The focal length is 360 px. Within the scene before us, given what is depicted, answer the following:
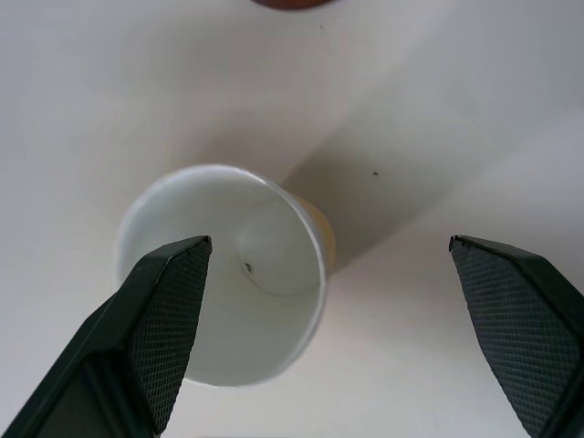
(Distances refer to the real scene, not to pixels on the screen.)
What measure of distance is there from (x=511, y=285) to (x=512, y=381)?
2.1 cm

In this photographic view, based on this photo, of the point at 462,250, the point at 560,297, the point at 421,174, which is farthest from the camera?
the point at 421,174

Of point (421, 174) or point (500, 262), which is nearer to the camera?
point (500, 262)

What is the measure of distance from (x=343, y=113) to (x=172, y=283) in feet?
0.475

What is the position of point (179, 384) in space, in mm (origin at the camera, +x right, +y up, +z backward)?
(-24, -35, -77)

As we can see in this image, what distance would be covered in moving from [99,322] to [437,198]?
163 millimetres

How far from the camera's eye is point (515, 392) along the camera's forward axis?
2.93 inches

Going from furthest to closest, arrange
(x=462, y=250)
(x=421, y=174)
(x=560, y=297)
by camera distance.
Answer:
1. (x=421, y=174)
2. (x=462, y=250)
3. (x=560, y=297)

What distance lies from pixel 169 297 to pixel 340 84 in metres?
0.155

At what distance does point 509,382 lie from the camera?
76 mm

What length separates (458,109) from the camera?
177 mm

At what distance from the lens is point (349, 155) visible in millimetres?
191

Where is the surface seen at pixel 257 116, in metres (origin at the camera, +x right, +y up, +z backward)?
(-0.020, 0.059, -0.202)

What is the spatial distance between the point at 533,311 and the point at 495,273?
0.044 feet

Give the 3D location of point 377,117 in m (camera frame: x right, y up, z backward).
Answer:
(0.044, 0.054, -0.187)

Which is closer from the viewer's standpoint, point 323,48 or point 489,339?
point 489,339

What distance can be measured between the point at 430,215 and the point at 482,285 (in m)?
0.100

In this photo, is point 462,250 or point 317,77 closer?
point 462,250

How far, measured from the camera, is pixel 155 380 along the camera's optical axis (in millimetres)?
66

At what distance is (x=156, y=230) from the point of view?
0.401 feet

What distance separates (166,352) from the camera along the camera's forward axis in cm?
7.0

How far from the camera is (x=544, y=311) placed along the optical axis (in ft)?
0.214

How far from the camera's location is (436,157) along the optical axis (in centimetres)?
18.1
